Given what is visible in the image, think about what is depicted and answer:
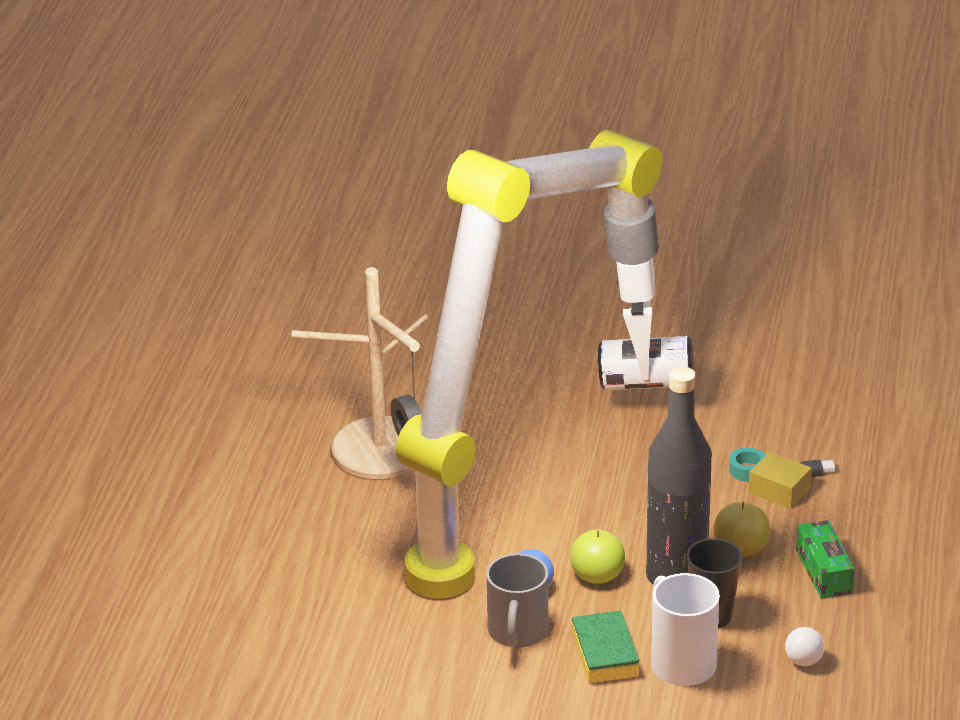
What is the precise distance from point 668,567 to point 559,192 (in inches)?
18.83

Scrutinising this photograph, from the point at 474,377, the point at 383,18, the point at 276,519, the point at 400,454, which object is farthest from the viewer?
the point at 383,18

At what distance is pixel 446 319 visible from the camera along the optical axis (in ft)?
10.430

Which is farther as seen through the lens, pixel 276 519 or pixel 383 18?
pixel 383 18

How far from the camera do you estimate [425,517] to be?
3.284 metres

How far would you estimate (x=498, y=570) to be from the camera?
3.268 m

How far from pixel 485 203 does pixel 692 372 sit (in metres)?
0.323

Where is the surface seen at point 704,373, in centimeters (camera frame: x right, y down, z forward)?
(30.7, 1.8, 371.7)

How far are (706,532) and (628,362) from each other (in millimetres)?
337

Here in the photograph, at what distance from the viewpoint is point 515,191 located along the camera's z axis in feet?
10.254

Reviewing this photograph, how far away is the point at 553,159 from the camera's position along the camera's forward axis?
3.224 metres

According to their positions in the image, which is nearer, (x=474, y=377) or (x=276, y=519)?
(x=276, y=519)

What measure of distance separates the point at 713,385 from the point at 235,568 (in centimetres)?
72.8

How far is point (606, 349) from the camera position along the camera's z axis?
356.9 cm

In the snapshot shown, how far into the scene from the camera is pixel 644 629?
327.8 centimetres

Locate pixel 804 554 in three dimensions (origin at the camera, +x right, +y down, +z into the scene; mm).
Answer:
(401, 241, 3361)

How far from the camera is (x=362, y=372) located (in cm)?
373.5

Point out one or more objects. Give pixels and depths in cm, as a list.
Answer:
- bottle (677, 483): 323.8 cm
- plug (820, 467): 351.4 cm
